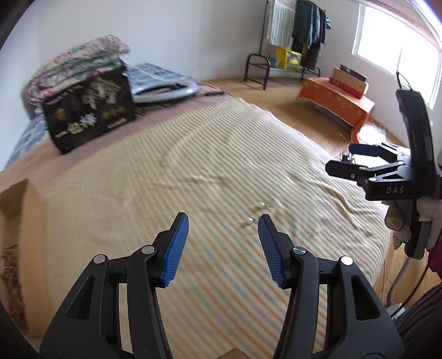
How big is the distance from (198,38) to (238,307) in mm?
1976

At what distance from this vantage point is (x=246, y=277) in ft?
0.538

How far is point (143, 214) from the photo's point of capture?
20.6 cm

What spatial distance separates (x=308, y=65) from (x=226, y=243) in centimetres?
263.1

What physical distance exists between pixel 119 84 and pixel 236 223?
0.387 meters

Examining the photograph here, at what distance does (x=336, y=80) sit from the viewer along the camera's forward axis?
50.58 inches

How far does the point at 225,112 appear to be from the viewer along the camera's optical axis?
0.412 m

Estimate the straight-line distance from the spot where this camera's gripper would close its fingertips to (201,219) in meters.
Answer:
0.089

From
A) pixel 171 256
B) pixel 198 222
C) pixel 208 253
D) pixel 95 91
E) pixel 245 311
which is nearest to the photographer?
pixel 171 256

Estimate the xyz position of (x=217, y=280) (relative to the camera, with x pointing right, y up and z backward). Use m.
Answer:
(-0.005, -0.115, -0.160)

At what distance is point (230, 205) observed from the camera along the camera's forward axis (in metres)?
0.232

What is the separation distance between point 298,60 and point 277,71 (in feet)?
1.467

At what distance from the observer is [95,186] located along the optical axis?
0.227 m

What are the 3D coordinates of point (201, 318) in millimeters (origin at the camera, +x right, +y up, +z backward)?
(-21, -148, -127)

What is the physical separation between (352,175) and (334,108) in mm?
1502

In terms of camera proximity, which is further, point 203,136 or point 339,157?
point 339,157

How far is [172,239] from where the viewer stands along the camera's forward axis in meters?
0.085

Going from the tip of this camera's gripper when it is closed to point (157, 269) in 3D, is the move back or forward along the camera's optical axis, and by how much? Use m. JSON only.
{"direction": "back", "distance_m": 0.064}

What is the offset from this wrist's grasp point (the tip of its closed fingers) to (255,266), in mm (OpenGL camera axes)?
(39, -72, -44)

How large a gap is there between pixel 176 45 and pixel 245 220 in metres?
1.762

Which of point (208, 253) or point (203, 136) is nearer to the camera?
point (208, 253)

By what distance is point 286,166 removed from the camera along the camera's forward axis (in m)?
0.301

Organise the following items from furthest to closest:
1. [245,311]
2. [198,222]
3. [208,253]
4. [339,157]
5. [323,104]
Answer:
1. [323,104]
2. [339,157]
3. [198,222]
4. [208,253]
5. [245,311]

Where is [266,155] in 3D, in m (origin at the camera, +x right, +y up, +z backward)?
(0.085, 0.036, -0.317)

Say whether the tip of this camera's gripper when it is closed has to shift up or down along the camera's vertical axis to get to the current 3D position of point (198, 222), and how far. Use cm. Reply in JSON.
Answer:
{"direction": "down", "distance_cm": 2.6}

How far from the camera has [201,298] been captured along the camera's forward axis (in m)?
0.143

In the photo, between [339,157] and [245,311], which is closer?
[245,311]
